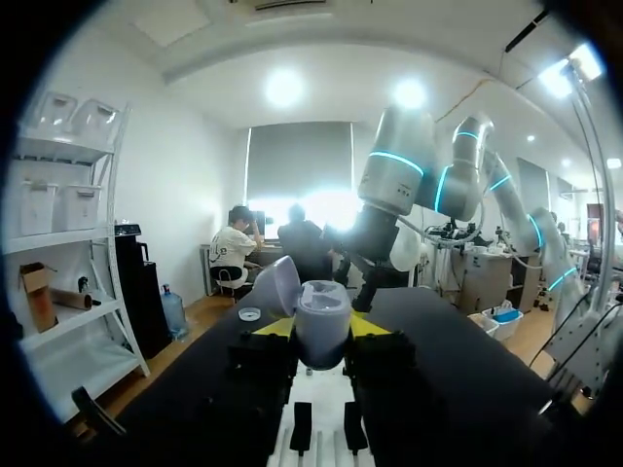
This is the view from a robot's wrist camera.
Q1. how far away is the surface at (292, 192) from the camera in this shot
In cm, please. Digits only.
A1. 291

Q2. So how far away from us is the surface at (492, 227) in this picture? In cm, please. Digits only.
A2. 249

Q3. distance camera the surface at (343, 201)
In cm, please. Digits only.
A3. 286

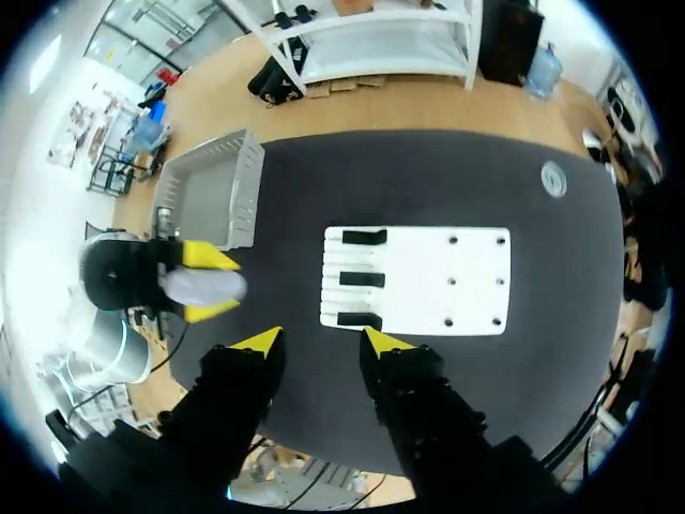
Q4. how far away is the grey box at (209, 193) from the camera in this shot
In cm, please. Digits only.
A4. 50

Q5. So how far away from us is the surface at (370, 302) in this picture? In cm, please. Digits only.
A5. 33

Q6. distance camera the surface at (140, 196)
In cm, please. Digits only.
A6. 205

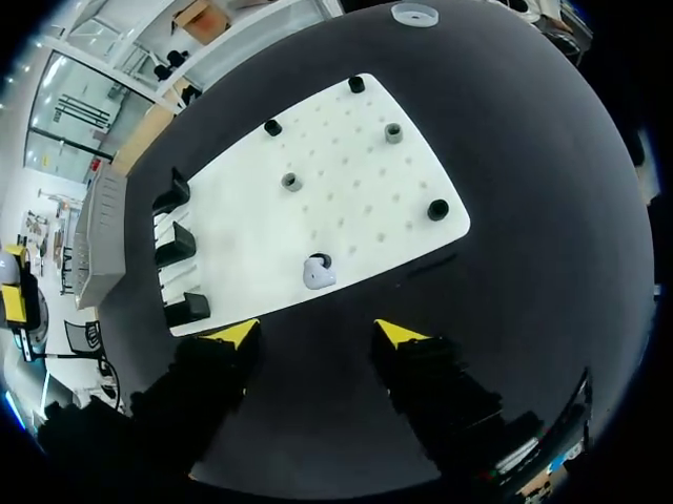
Q7. how far away is the board at (337, 167) from the camera in this shot
In cm, please. Digits only.
A7. 15

Q8. So how far away from us is the small lavender earbud at (318, 273) in this picture? In cm, please. Digits only.
A8. 11

Q9. distance camera the surface at (491, 219)
In cm, please. Digits only.
A9. 12

